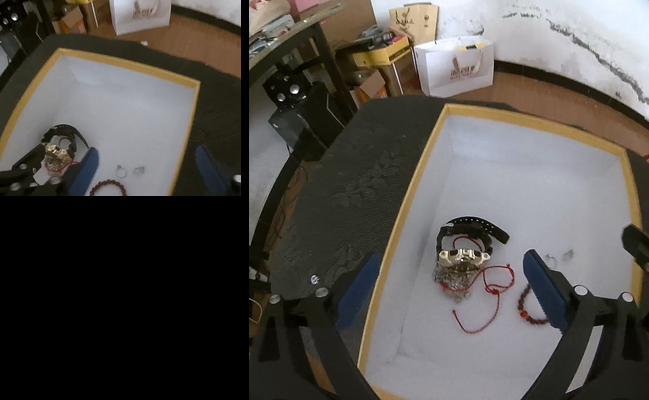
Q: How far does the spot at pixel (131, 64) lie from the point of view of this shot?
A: Close to 21.2cm.
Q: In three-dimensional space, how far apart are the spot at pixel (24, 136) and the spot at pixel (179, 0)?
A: The distance is about 148.7cm.
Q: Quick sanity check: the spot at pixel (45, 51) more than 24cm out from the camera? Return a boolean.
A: True
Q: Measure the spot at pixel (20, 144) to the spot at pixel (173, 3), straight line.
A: I'd say 151.6cm.
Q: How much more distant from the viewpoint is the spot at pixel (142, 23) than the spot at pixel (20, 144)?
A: Something like 87.8cm.
